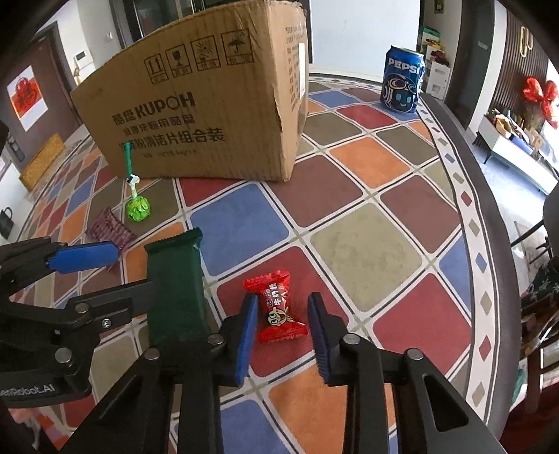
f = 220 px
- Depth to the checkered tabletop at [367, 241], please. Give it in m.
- About 0.150 m
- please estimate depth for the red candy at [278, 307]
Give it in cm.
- About 11.6 cm
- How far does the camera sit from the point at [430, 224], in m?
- About 0.152 m
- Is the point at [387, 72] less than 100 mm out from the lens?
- No
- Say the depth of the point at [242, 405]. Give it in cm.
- About 9.9 cm
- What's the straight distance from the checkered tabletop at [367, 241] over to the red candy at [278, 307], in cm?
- About 8.2 cm
